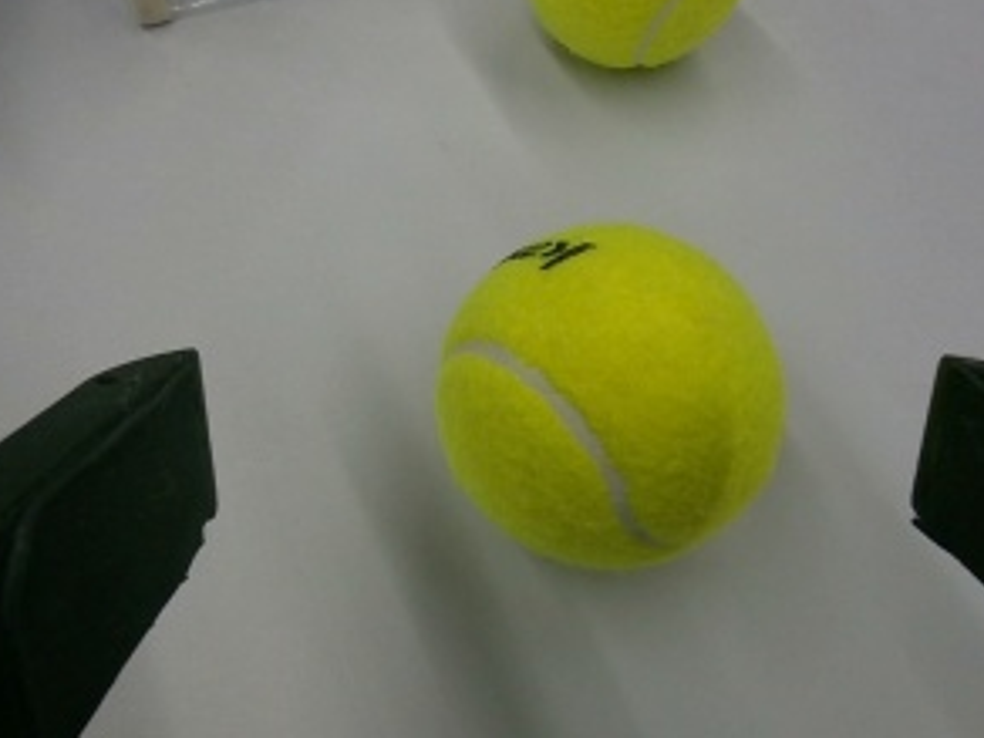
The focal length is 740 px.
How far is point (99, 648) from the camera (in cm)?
6.5
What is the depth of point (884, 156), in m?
0.22
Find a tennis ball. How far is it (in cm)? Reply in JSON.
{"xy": [615, 385], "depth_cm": 11.4}
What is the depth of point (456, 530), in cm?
16.5
